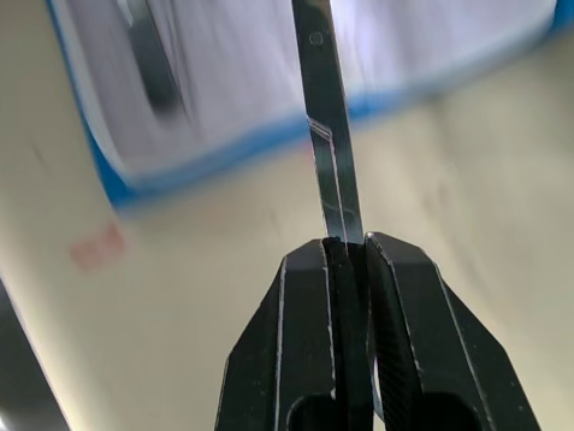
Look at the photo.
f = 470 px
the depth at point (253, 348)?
About 6.6 cm

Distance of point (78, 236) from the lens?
About 18.1 cm

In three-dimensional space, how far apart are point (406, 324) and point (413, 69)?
About 13.5 cm

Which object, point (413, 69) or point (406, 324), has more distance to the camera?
Point (413, 69)

